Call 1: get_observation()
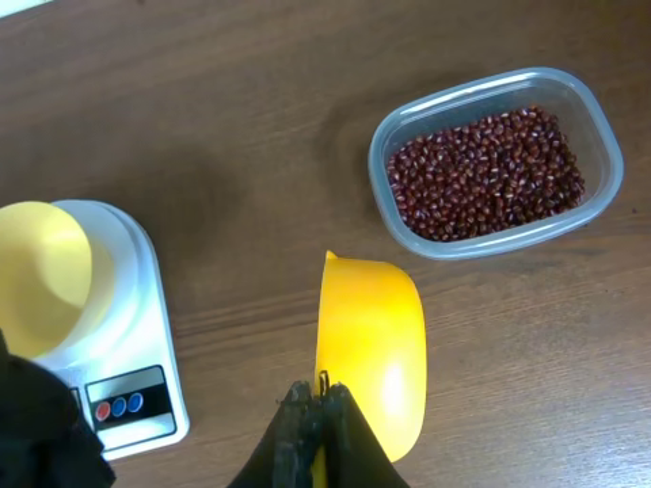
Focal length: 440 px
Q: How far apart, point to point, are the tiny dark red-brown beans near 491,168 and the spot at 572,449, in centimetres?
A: 21.4 centimeters
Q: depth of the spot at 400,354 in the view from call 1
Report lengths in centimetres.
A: 10.6 centimeters
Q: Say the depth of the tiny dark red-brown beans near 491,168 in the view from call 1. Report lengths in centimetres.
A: 33.3 centimeters
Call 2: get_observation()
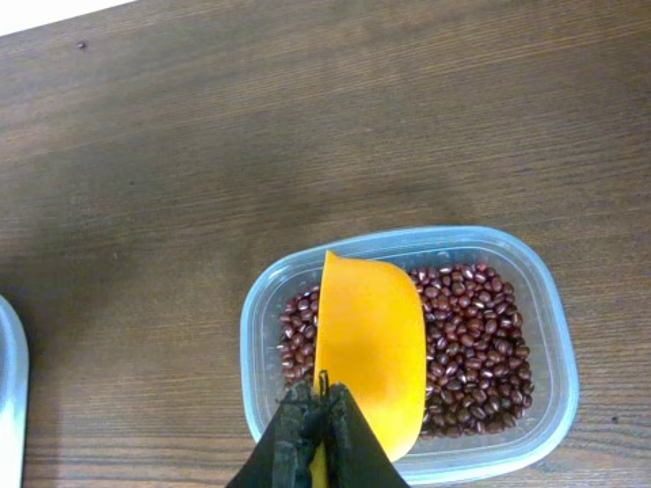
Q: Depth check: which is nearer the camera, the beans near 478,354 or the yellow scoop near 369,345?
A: The yellow scoop
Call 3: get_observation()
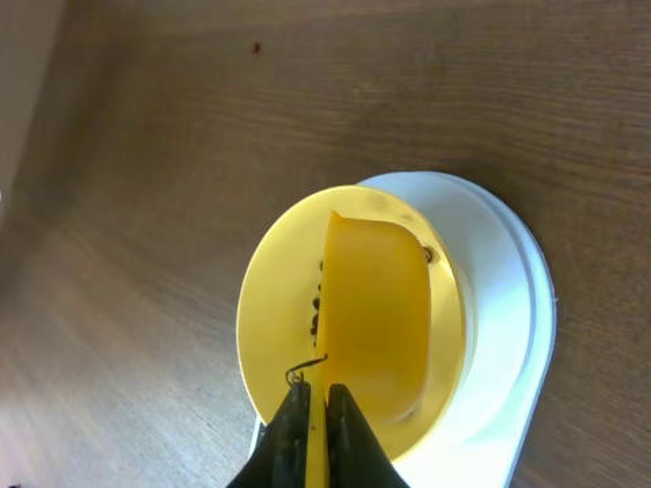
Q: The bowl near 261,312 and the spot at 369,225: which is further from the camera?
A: The bowl near 261,312
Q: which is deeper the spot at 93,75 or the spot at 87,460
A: The spot at 93,75
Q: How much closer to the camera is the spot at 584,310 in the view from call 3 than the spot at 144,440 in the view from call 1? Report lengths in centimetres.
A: 14.0 centimeters
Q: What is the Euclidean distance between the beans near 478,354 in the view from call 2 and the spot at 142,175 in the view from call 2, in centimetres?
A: 29.1 centimeters
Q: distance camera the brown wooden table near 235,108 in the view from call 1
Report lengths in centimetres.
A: 42.3 centimeters
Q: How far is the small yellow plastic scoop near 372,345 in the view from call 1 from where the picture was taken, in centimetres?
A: 10.6 centimeters
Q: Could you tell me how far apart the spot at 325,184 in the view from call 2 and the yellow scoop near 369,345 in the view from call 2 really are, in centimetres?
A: 22.5 centimeters
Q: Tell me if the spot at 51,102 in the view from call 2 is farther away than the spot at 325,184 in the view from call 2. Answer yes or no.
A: Yes
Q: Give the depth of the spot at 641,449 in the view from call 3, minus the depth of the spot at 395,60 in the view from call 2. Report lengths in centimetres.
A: -16.3 centimeters
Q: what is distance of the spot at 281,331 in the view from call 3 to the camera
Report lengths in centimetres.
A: 23.5 centimeters
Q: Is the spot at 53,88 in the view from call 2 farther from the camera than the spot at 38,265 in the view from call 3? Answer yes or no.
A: No
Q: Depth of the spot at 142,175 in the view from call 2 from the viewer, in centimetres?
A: 36.5 centimeters
